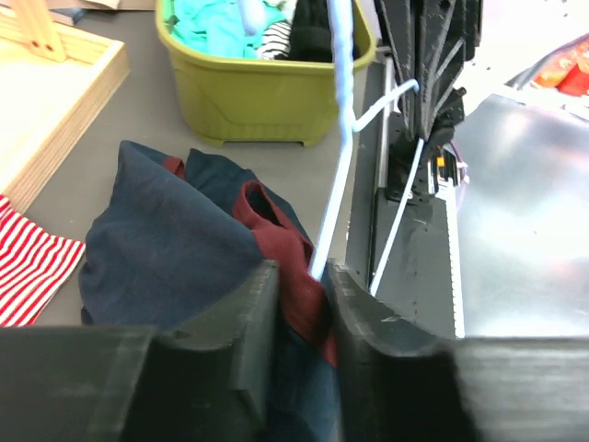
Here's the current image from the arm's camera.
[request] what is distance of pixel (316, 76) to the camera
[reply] 17.3 in or so.
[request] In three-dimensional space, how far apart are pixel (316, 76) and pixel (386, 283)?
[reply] It comes to 11.1 in.
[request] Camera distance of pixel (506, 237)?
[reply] I'd estimate 22.2 in.
